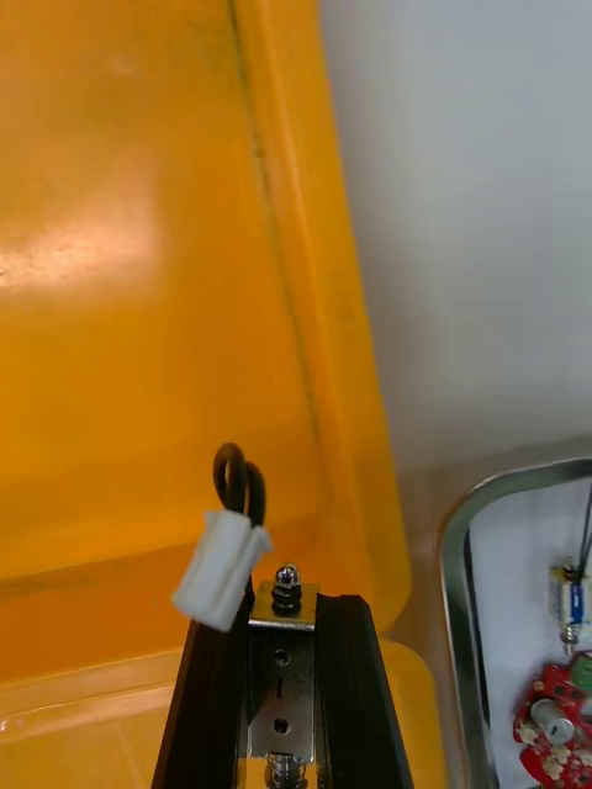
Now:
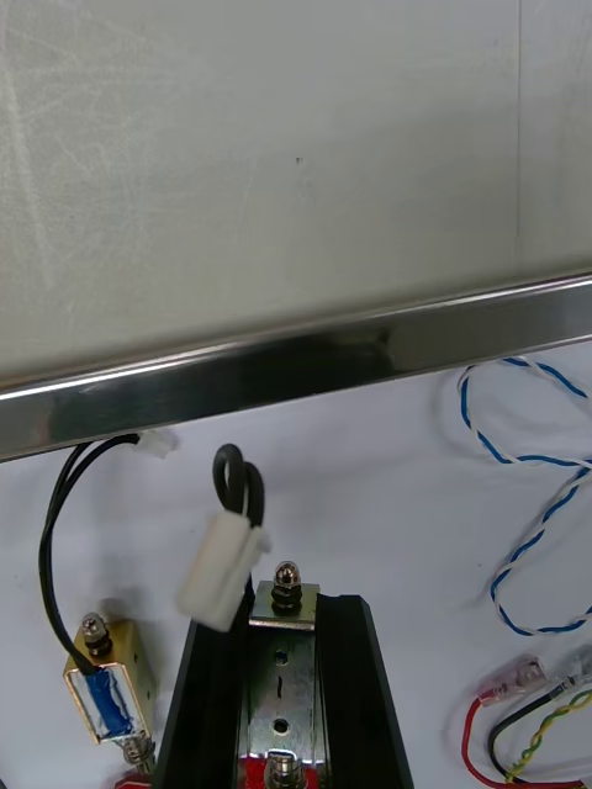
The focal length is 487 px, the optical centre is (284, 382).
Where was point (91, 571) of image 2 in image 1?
[565, 536]
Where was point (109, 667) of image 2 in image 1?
[582, 583]
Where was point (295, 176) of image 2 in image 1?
out of view
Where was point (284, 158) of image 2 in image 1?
out of view
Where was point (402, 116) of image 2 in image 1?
out of view
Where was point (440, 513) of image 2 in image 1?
out of view
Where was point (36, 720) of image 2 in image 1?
[512, 623]
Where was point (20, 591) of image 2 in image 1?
[530, 546]
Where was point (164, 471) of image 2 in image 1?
out of view
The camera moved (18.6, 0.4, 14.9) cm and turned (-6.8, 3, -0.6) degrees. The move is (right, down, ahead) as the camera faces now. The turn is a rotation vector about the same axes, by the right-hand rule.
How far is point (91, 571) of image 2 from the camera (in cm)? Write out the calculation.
Match in image 1: (565, 536)
Lens distortion: small
With the camera's turn undone = (565, 536) rotated by (6.8, -3, 0.6) degrees = (523, 474)
Shift in x = 523 - 91 = 432 px
Pixels from centre = 523 - 284 = 239 px
Depth = (focal length * move right - pixels from centre * move ahead) / shift = (487 * 18.6 - 239 * 14.9) / 432 = (9058.2 - 3561.1) / 432 = 5497.1 / 432 = 12.7 cm
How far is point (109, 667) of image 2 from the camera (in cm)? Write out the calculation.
Match in image 1: (582, 583)
Lens distortion: small
With the camera's turn undone = (582, 583) rotated by (6.8, -3, 0.6) degrees = (535, 516)
Shift in x = 535 - 109 = 426 px
Pixels from centre = 535 - 284 = 251 px
Depth = (focal length * move right - pixels from centre * move ahead) / shift = (487 * 18.6 - 251 * 14.9) / 426 = (9058.2 - 3739.9) / 426 = 5318.3 / 426 = 12.5 cm
